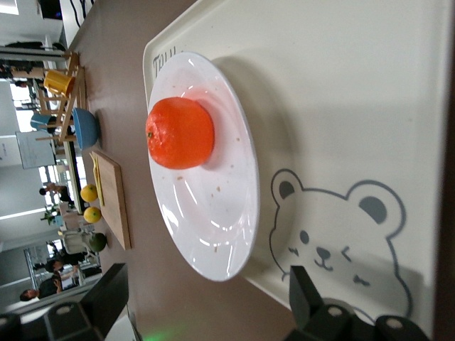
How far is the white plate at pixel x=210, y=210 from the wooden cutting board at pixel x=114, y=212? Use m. around 0.575 meters
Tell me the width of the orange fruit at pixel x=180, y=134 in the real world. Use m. around 0.067 meters
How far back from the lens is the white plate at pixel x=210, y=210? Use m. around 0.317 meters
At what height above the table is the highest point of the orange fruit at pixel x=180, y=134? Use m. around 0.067 meters
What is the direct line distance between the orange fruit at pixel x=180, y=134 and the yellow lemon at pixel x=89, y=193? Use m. around 0.921 meters
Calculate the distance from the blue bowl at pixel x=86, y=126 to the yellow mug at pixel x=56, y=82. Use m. around 0.208 meters
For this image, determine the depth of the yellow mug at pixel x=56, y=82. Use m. around 0.891 meters
